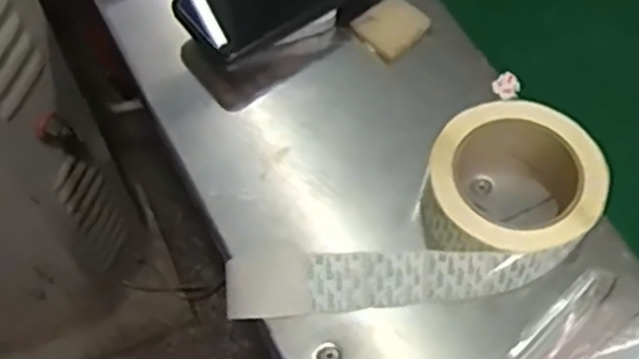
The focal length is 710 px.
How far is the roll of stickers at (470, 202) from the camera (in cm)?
46.0
